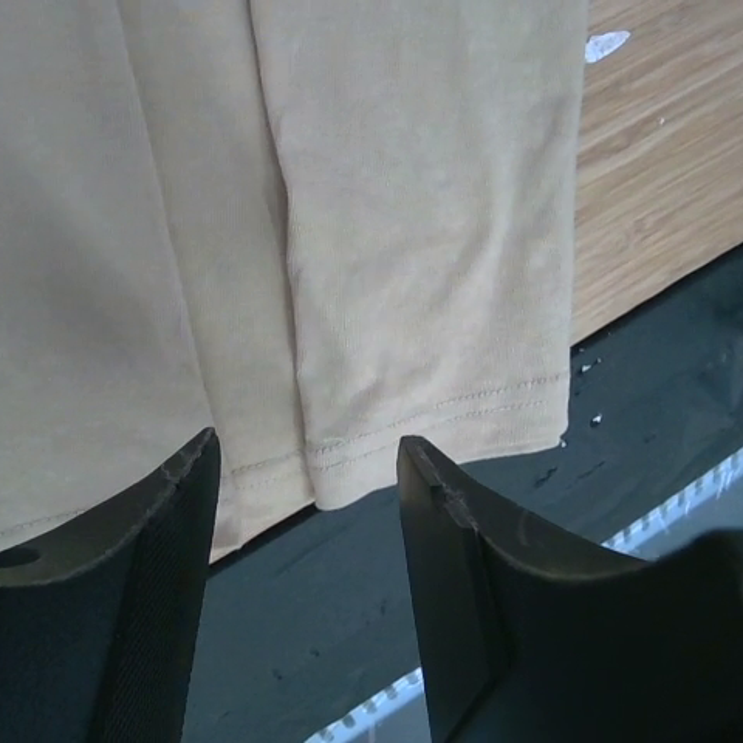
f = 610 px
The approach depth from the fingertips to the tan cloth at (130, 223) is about 0.040 meters.
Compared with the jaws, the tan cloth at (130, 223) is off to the left.
